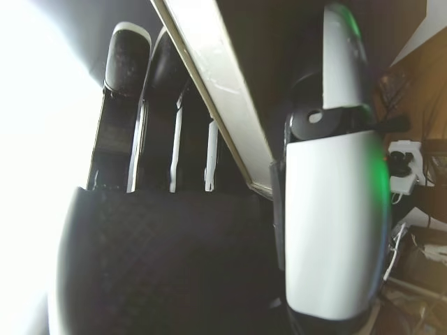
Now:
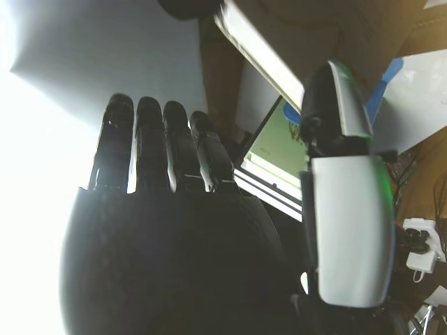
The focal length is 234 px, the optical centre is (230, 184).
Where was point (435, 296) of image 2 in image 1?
[409, 218]
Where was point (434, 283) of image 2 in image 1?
[409, 204]
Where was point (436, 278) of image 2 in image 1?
[412, 200]
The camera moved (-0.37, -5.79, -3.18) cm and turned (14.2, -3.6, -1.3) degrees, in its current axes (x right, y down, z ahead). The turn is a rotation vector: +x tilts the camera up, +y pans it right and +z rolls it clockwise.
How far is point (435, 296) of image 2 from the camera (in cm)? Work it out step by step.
Match in image 1: (409, 218)
Lens distortion: too large to triangulate
Depth ≈ 86.1 cm
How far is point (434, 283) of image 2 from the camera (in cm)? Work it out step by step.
Match in image 1: (409, 204)
Lens distortion: too large to triangulate
Depth ≈ 80.0 cm
